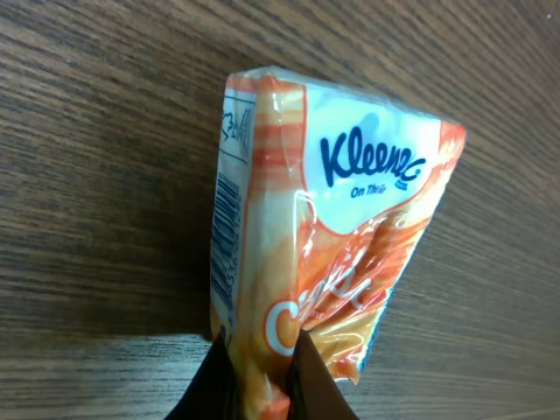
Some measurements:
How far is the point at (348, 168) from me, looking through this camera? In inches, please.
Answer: 2.8
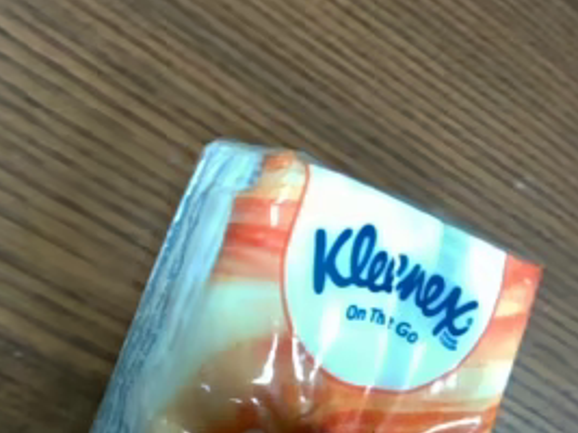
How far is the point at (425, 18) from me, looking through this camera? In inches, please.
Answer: 5.1
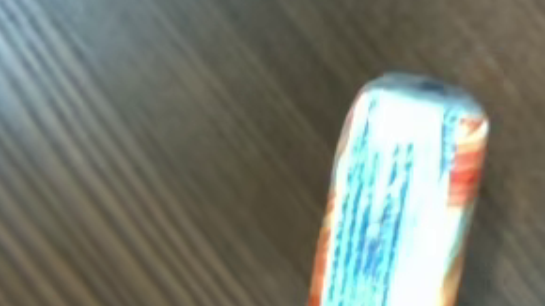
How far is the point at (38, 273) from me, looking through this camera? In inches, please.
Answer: 7.7
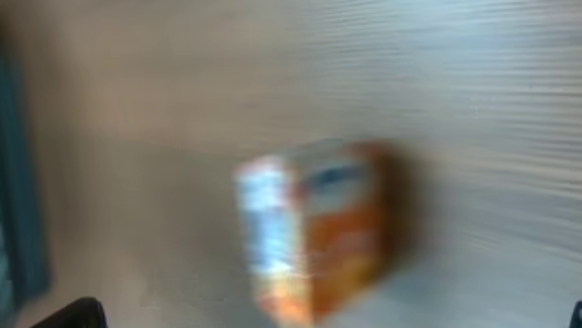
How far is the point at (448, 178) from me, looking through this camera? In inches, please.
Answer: 9.1
